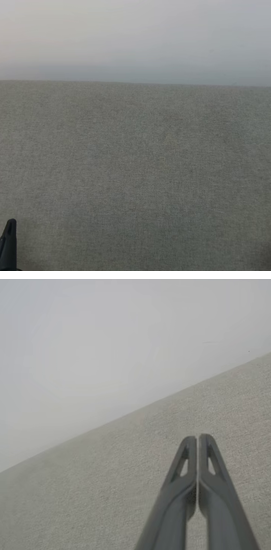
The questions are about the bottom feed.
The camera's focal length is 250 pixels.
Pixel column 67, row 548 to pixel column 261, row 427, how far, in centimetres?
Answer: About 24.7 centimetres.
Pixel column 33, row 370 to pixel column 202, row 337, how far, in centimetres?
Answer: About 40.2 centimetres.
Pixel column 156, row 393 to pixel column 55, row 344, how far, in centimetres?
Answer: About 25.4 centimetres.
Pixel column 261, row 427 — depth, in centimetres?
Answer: About 25.5 centimetres.
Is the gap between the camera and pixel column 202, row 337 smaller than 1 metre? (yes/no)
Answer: Yes.
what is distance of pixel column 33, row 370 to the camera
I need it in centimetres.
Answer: About 64.2 centimetres.
